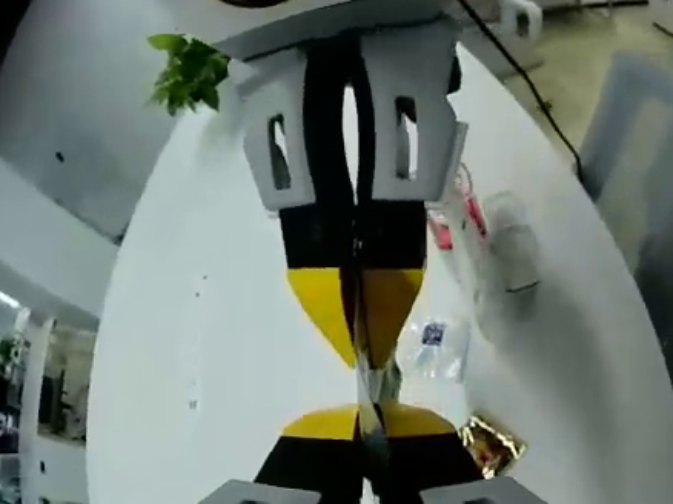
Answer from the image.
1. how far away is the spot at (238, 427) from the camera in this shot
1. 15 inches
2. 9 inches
1
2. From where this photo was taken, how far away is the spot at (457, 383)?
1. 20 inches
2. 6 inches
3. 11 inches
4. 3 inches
3
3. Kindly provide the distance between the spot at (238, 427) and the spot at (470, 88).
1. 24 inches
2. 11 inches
1
